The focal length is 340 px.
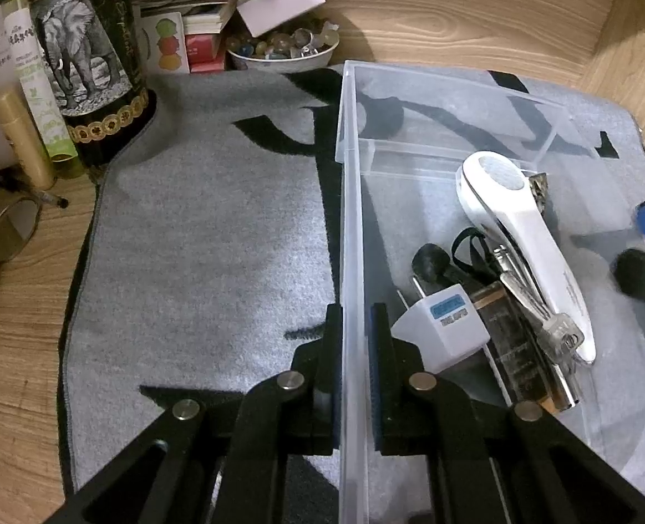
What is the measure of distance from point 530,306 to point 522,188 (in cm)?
7.6

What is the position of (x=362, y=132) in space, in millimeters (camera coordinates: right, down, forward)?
(25, -84, 209)

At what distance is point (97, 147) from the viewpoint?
18.8 cm

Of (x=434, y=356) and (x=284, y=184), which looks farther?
(x=284, y=184)

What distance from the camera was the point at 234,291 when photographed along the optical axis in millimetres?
176

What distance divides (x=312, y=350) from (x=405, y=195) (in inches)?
5.93

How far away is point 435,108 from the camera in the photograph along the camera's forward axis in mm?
191

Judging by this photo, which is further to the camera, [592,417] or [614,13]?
[614,13]

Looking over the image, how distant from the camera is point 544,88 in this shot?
0.317 meters

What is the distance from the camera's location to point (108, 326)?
0.160 m

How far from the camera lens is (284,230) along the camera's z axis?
19.8cm

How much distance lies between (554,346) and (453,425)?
11.2 cm

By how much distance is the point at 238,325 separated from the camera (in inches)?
6.54

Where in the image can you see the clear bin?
(355,214)

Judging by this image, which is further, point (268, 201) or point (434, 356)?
point (268, 201)

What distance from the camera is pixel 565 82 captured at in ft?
1.232

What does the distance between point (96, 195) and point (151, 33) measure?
132mm

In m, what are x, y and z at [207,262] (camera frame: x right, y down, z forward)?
(-0.065, 0.001, 0.185)
